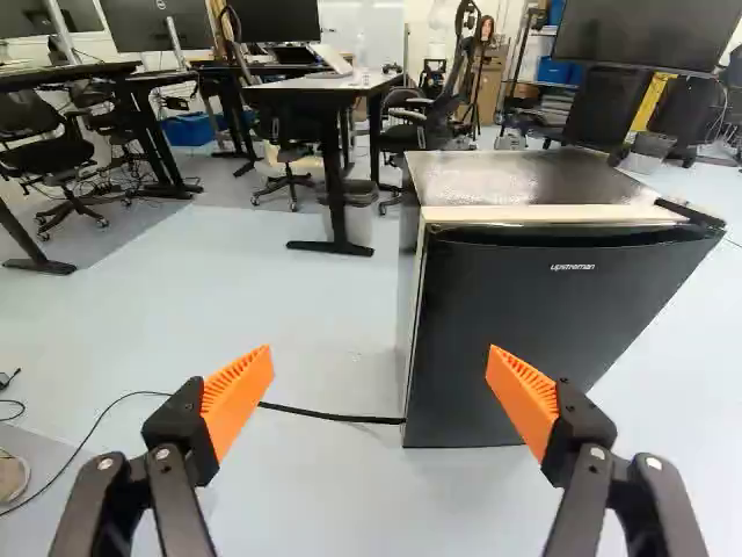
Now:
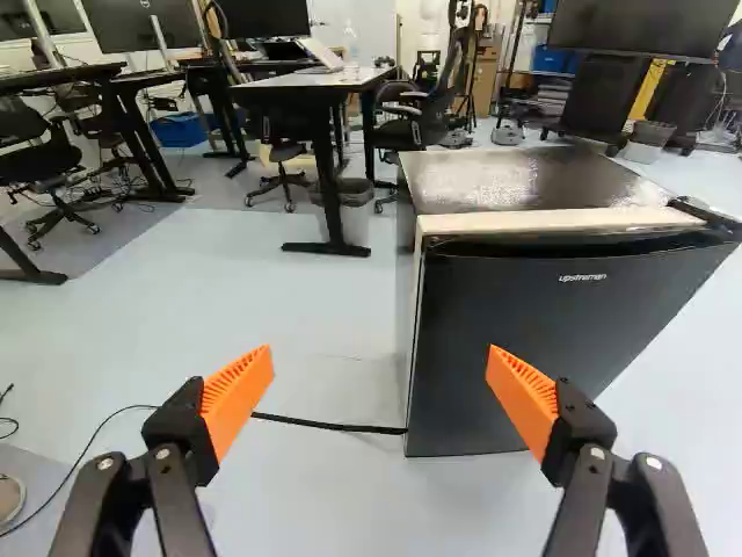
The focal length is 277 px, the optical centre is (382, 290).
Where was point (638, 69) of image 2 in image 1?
[640, 81]
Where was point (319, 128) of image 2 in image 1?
[327, 130]
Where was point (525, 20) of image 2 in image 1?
[531, 31]
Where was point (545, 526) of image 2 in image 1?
[538, 518]
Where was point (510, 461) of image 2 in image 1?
[507, 455]
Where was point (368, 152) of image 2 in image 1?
[373, 156]
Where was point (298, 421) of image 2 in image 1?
[300, 411]
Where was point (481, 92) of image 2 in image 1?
[486, 100]
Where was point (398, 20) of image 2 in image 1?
[406, 29]
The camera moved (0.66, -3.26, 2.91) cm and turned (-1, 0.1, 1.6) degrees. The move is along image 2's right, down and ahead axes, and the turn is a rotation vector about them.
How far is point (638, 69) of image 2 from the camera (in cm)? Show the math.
In image 1: (640, 81)
Lens distortion: too large to triangulate
Depth by eye ≈ 271.5 cm
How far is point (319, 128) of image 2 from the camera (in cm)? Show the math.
In image 1: (327, 130)
Lens distortion: small
Without the rotation = (327, 130) rotated by (1, -0.1, -1.6) degrees = (321, 125)
Parallax in y = 125 - 128 = -3 px, too small to triangulate
Depth by eye ≈ 115.6 cm
